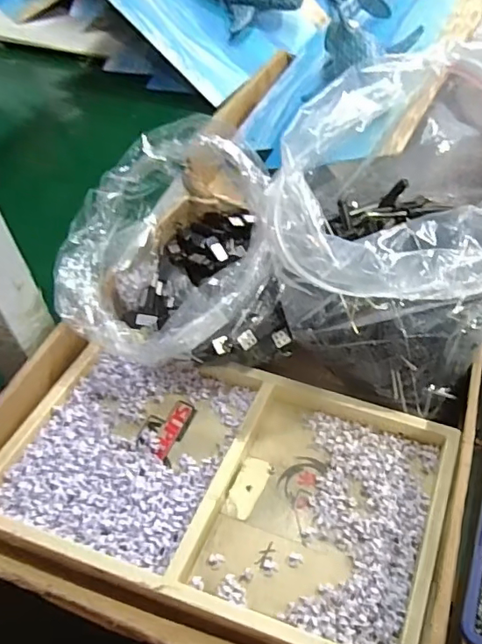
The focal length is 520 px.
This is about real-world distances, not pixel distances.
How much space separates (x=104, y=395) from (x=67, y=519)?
0.379 feet

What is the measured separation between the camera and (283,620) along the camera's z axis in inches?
12.35

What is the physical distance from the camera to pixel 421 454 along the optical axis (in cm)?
39.7

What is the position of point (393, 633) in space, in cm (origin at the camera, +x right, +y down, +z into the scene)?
(9.7, 20.1, 30.1)

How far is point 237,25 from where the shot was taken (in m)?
0.914

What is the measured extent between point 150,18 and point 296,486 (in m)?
0.778

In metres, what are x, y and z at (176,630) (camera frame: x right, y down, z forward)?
(-0.041, 0.198, 0.314)

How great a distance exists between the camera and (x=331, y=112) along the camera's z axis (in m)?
0.413

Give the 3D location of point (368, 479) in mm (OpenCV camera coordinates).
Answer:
(100, 124, 385)

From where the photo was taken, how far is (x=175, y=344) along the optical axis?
0.438 meters

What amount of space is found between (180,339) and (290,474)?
14.1 cm

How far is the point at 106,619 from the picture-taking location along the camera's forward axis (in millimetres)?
313

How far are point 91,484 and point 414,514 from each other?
243mm

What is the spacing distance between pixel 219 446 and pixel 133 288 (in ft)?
0.607

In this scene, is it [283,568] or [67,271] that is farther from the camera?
[67,271]

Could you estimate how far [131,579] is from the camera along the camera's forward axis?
33.1 centimetres

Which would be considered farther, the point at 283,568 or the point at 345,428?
the point at 345,428

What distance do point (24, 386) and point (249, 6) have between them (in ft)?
2.441

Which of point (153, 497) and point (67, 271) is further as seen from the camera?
point (67, 271)

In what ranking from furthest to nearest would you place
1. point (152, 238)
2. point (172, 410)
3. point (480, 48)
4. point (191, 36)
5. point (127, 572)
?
point (191, 36), point (152, 238), point (172, 410), point (480, 48), point (127, 572)

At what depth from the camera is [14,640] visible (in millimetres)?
525

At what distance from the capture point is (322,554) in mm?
348

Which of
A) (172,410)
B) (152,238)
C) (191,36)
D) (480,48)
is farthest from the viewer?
(191,36)
